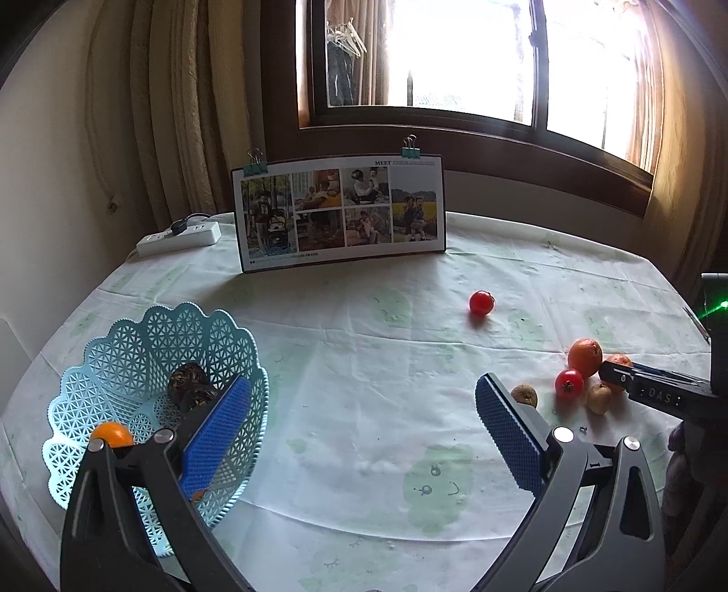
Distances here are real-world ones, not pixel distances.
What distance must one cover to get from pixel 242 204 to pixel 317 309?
0.179m

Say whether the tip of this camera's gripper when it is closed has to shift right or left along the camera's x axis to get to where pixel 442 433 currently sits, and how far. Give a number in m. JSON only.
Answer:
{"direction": "right", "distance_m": 0.060}

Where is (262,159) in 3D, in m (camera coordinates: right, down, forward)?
(-0.301, -0.424, 0.740)

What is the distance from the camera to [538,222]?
26.71 inches

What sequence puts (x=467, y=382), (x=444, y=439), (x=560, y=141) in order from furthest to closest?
(x=560, y=141), (x=467, y=382), (x=444, y=439)

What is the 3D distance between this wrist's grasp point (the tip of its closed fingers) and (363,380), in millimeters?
99

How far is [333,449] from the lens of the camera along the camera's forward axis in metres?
0.174

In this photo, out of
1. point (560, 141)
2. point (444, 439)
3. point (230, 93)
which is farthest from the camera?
point (560, 141)

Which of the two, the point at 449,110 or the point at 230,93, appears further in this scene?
the point at 449,110

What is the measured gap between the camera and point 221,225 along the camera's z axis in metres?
0.501

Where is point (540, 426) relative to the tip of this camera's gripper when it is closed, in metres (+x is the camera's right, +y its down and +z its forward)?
(0.056, 0.005, -0.063)

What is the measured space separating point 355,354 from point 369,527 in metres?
0.150

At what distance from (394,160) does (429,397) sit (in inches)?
11.88

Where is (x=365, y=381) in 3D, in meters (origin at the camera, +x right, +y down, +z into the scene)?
(0.003, 0.068, 0.222)

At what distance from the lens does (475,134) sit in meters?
0.606

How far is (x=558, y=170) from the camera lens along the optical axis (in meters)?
0.593

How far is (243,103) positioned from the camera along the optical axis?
58.4cm

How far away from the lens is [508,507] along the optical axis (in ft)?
0.418

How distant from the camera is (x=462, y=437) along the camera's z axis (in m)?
0.176

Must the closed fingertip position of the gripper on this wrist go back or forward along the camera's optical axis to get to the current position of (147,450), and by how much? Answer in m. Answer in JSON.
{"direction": "back", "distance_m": 0.078}

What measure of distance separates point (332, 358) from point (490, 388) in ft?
0.552

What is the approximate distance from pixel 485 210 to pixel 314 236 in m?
0.558

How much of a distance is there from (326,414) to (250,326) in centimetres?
13.2

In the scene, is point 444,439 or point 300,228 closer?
point 444,439

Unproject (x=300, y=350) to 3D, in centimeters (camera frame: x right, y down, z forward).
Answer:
(-5.6, 4.8, 25.1)

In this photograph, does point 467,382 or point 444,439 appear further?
point 467,382

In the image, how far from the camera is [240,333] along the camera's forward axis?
0.632 feet
